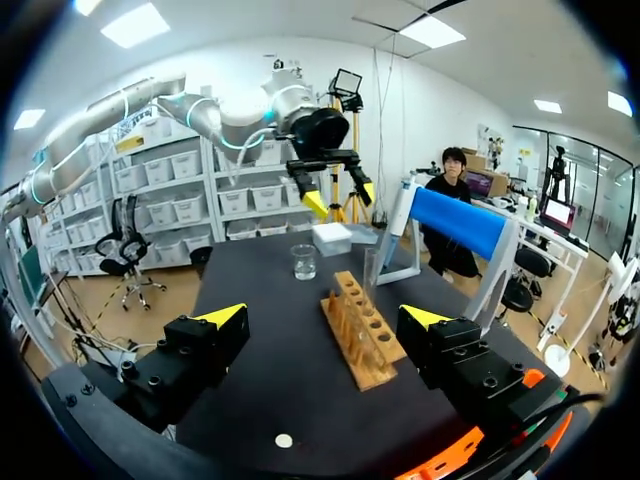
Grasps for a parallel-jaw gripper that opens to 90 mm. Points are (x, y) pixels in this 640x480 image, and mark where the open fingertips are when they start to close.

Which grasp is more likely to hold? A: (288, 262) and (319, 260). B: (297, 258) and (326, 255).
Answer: A

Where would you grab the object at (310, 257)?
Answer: [[288, 261], [319, 258]]

